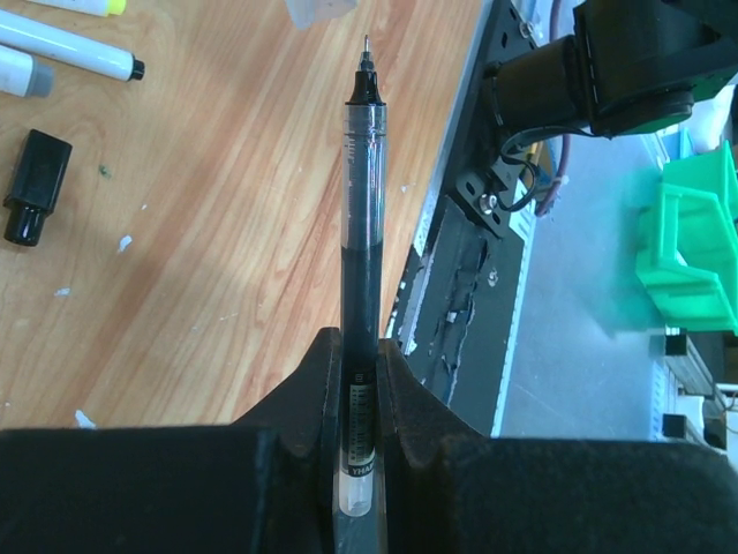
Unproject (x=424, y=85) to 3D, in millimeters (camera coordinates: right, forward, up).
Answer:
(35, 319, 122)

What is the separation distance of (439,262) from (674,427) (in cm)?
47.7

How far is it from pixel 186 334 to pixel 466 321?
189 millimetres

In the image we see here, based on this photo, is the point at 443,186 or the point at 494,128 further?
the point at 494,128

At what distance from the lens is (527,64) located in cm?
33.7

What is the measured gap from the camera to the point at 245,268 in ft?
0.685

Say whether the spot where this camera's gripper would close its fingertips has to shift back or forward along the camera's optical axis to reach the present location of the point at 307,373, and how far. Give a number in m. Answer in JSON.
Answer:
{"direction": "back", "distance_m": 0.043}

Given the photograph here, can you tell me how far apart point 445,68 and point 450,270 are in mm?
139

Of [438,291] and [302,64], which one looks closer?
[302,64]

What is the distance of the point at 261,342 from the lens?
0.211 metres

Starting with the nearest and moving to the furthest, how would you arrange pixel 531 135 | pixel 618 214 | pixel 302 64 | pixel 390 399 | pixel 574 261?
pixel 390 399
pixel 302 64
pixel 531 135
pixel 574 261
pixel 618 214

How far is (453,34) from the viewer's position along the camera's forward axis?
1.155 ft

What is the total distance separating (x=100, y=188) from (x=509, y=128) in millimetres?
274

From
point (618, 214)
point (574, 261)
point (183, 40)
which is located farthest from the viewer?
point (618, 214)

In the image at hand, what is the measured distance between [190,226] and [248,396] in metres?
0.072

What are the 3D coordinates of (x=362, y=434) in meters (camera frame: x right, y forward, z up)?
(-0.002, 0.116, -0.037)

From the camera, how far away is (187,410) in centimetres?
18.5

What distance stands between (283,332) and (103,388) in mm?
77

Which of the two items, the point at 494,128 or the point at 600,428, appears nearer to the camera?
the point at 494,128

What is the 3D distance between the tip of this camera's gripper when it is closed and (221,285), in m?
0.078

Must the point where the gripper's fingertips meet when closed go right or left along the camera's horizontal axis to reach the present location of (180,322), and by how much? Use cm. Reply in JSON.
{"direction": "left", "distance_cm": 6.8}

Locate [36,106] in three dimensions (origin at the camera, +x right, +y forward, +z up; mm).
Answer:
(-108, 158, 55)

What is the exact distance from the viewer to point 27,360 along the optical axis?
149 millimetres

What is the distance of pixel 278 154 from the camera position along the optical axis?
228 mm

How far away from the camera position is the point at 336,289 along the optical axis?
246 mm

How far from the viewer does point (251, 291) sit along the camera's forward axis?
8.28 inches

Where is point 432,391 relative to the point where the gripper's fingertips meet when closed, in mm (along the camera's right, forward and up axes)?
(41, 144, -47)
